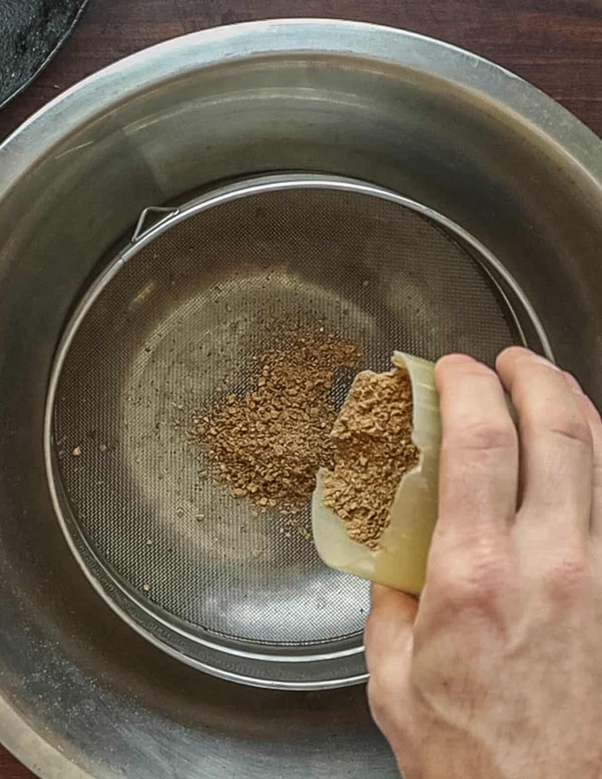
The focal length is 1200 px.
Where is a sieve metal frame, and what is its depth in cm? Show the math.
Location: (129, 597)
Endpoints: (180, 660), (328, 177)
Apparent span = sqrt((328 - 180)**2 + (660 - 177)**2) = 505 px
True span ~ 19.5 cm
Distance = focal length * true span / apparent span = 1200 * 19.5 / 505 = 46.3 cm
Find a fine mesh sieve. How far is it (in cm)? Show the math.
Location: (209, 353)
Endpoints: (139, 630), (349, 182)
Apparent span = sqrt((349 - 139)**2 + (630 - 182)**2) = 495 px
True span ~ 19.8 cm
Distance = focal length * true span / apparent span = 1200 * 19.8 / 495 = 48.0 cm
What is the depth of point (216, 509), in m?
0.482
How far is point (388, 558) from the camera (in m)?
0.374
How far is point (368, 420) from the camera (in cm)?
39.2
